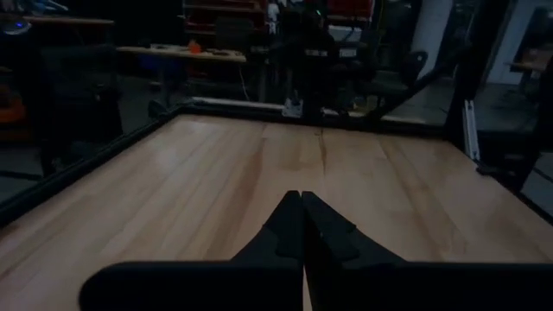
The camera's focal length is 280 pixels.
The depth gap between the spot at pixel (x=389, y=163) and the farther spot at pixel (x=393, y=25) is 376.4 cm.
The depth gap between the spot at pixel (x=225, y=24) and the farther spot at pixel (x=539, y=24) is 88.0 cm.
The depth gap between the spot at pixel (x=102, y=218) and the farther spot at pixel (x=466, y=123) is 30.4 cm.
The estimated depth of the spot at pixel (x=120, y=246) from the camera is 31.8 cm.
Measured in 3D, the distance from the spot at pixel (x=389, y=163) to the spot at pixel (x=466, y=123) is 26.2 cm.
